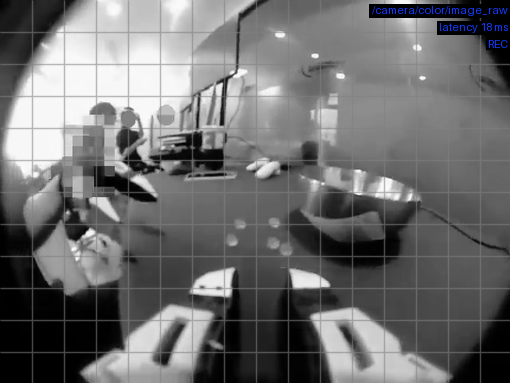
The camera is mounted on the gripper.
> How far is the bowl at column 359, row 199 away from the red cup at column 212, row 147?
About 60.5 centimeters apart.
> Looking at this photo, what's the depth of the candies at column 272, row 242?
Its depth is about 21.1 centimeters.
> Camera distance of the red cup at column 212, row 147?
I'd say 63.3 centimeters.
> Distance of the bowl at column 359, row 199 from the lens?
The bowl at column 359, row 199 sits about 13.5 centimeters away.
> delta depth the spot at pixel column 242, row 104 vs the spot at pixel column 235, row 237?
Just about 96.6 centimeters.
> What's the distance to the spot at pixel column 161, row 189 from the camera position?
About 39.0 centimeters from the camera.
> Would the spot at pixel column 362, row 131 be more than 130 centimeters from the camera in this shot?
no
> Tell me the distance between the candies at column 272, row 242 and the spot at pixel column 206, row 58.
Best guess: 105.4 centimeters.
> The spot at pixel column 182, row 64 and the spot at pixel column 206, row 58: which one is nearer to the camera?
That would be the spot at pixel column 206, row 58.
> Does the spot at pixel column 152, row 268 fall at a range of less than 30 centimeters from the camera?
yes
